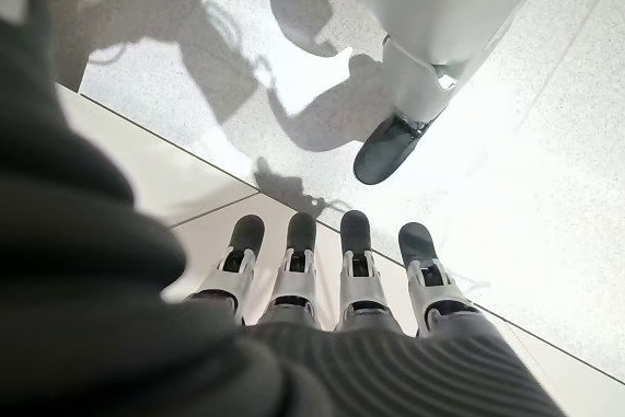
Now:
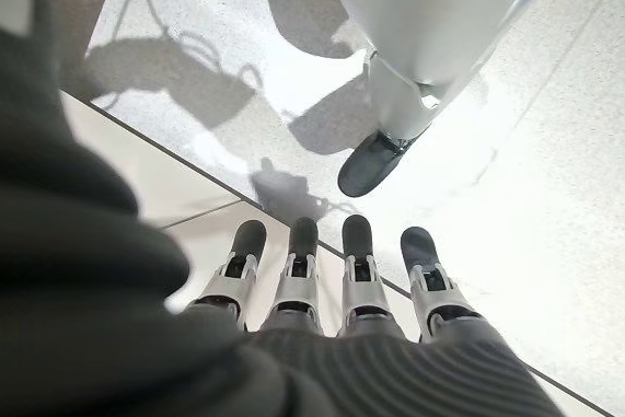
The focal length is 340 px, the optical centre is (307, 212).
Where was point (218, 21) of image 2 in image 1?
[224, 12]
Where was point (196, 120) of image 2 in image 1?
[207, 114]
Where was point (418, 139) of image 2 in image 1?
[435, 121]
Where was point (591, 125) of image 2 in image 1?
[610, 98]
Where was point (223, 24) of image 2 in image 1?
[230, 15]
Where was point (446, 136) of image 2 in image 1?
[462, 117]
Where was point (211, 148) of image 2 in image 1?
[223, 142]
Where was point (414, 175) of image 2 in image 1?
[431, 159]
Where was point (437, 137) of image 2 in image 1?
[453, 118]
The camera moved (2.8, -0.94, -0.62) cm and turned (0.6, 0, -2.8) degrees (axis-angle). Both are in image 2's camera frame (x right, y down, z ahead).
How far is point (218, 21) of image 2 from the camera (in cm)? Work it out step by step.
Same point in image 1: (224, 12)
Lens distortion: small
Without the rotation = (224, 12) rotated by (-0.6, 0, 2.8) degrees = (234, 13)
Shift in x = 234 − 218 = 16 px
Pixels from centre = 234 − 307 = -73 px
Depth = (focal length × move right − pixels from centre × move ahead) ÷ shift = (340 × 2.8 − (-73) × (-0.62)) ÷ 16 = (952 − 45.26) ÷ 16 = 906.74 ÷ 16 = 56.7 cm
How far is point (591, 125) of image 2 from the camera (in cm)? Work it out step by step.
Same point in image 1: (610, 98)
Lens distortion: too large to triangulate
Depth by eye ≈ 50.4 cm
